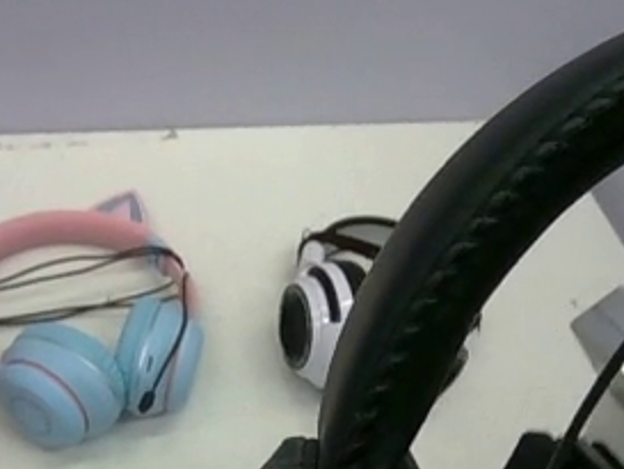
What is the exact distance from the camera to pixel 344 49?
856 mm

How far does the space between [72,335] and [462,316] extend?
517 millimetres

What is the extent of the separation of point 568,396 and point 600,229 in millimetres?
238

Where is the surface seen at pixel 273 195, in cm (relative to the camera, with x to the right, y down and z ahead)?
(-3.5, -3.4, 84.2)

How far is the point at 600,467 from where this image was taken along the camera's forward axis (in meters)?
0.30

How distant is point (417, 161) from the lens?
0.93 meters

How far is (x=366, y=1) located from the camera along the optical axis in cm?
82.3

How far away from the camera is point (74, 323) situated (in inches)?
26.89

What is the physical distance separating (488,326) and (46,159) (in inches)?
16.24

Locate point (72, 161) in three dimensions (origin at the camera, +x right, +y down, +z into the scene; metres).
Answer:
(-0.205, -0.060, 0.800)

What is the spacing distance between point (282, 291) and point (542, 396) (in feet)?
0.81

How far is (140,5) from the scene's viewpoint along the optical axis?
74.8 cm

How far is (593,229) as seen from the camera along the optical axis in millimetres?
942

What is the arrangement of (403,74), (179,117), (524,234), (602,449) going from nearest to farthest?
(524,234) < (602,449) < (179,117) < (403,74)

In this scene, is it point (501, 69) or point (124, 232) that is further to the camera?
point (501, 69)

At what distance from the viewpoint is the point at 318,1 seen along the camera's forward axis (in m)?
0.81

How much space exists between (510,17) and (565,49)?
0.10 metres

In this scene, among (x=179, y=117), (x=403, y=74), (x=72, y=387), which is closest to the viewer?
(x=72, y=387)

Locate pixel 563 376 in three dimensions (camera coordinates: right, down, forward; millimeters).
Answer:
(230, 129, 794)

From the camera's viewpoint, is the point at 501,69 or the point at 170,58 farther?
the point at 501,69

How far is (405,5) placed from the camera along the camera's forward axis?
84.3cm

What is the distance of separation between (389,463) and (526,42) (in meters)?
0.87

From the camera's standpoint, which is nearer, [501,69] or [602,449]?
[602,449]
